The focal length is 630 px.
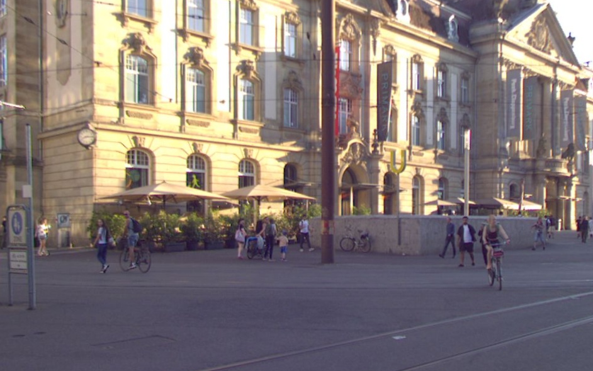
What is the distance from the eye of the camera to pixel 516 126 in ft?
189

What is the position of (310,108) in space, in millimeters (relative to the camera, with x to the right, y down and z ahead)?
(1054, -5222, 44167)

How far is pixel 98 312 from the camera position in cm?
1048

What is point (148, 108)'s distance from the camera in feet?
116

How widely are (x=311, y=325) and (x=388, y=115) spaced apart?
39.4 metres

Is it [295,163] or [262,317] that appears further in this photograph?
[295,163]

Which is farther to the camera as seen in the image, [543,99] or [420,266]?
[543,99]

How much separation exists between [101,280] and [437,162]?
41.4 meters

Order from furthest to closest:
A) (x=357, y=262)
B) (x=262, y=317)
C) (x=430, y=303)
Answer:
1. (x=357, y=262)
2. (x=430, y=303)
3. (x=262, y=317)

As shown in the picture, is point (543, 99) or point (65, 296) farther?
point (543, 99)

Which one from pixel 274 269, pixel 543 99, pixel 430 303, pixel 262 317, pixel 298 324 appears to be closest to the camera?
pixel 298 324

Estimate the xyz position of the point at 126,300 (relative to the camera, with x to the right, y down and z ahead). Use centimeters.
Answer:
(-332, 220, 1244)

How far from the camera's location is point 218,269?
70.1 ft

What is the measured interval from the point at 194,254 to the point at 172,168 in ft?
30.0

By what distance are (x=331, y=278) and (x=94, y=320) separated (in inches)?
357

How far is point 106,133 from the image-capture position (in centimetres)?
3363

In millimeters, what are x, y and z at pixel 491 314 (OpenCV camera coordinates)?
(3361, 2161, 10541)

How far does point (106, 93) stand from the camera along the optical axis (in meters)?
33.9

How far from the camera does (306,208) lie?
140 feet

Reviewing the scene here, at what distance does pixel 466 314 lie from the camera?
10.4 m

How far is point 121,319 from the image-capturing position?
981 centimetres

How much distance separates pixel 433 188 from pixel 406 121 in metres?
6.46

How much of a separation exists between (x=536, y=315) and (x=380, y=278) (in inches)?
309
